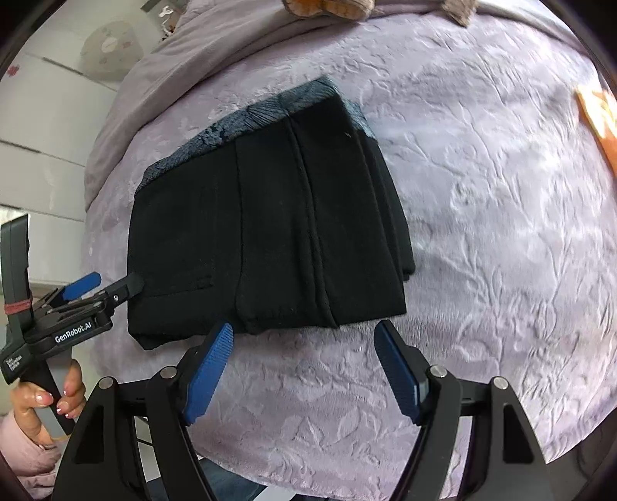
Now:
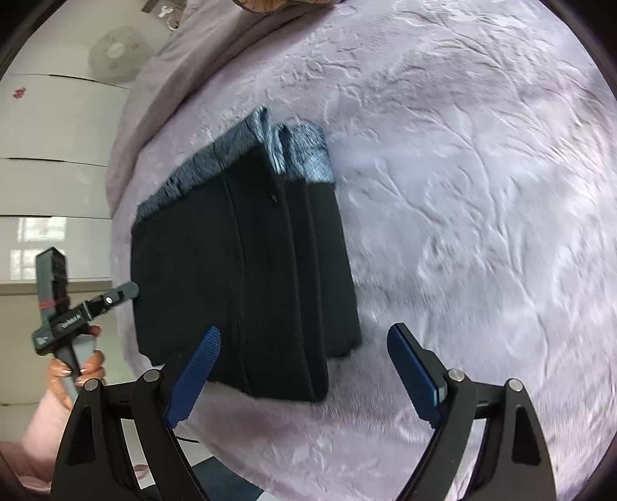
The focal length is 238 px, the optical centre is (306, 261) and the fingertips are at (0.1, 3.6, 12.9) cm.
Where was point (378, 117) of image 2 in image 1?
[404, 105]
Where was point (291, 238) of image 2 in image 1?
[367, 167]
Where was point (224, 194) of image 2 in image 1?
[286, 136]
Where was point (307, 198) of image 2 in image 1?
[368, 145]
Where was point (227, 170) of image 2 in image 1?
[292, 116]
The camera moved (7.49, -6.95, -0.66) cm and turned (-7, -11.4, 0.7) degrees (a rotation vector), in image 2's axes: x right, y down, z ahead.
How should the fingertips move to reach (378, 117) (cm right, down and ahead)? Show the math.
Match in image 1: (404, 105)
Lens distortion: too large to triangulate
Depth by eye ≈ 14.7 cm
Right of the camera ≈ 5.4 cm
Down from the camera ≈ -10.7 cm
From the fingertips = (right, down, depth) − fingertips = (5.4, -10.7, 14.7) − (0.1, 3.6, 12.9) = (5.3, -14.3, 1.8) cm
Would the fingertips close on that exact spot? no
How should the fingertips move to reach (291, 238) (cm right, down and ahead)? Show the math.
Match in image 1: (367, 167)
Lens distortion: small
Without the rotation = (367, 167) rotated by (7, 11.4, -0.7) degrees = (425, 121)
Disparity in x = 425 − 291 = 134 px
Pixels from centre = 425 − 306 = 119 px
Depth = (focal length × move right − pixels from centre × move ahead) / disparity = (238 × 7.49 − 119 × (-0.66)) / 134 = (1782.62 − (-78.54)) / 134 = 1861.16 / 134 = 13.9 cm
Right of the camera = (x − centre x) × depth / focal length = (291 − 306) × 13.9 / 238 = -0.9 cm
Down from the camera = (y − centre y) × depth / focal length = (238 − 261) × 13.9 / 238 = -1.3 cm
From the fingertips = (right, down, depth) − fingertips = (-0.9, -1.3, 13.9) − (0.1, 3.6, 12.9) = (-1.0, -4.9, 1.0) cm
Would the fingertips close on that exact spot? no
